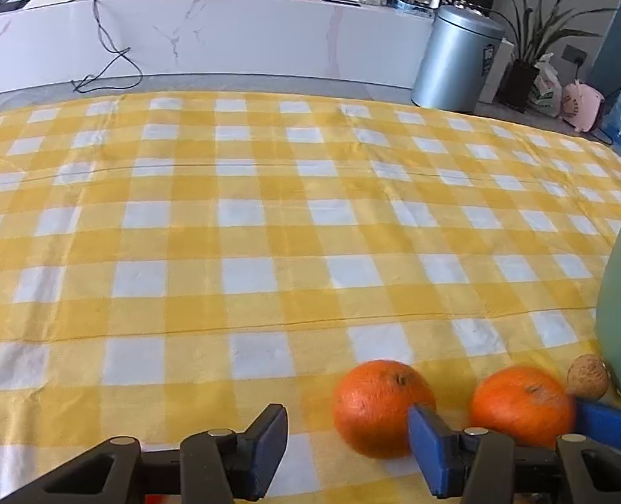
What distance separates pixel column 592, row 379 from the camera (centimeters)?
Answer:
20.5 centimeters
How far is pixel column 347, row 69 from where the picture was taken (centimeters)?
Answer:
159.0 centimeters
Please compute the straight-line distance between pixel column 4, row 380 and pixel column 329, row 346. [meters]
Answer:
0.168 meters
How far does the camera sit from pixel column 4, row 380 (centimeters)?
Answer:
17.4 centimeters
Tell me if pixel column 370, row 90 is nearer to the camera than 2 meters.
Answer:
yes
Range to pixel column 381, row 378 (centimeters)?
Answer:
16.9 centimeters
